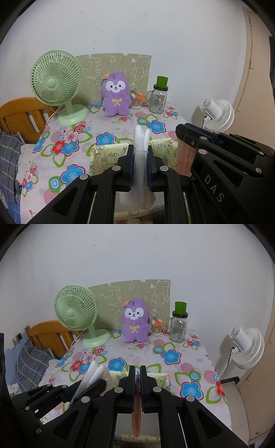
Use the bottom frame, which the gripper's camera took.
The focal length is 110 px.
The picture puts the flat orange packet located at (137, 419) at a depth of 101 millimeters.
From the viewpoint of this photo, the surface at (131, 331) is 485 millimeters away.
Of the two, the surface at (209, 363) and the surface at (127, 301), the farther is the surface at (127, 301).
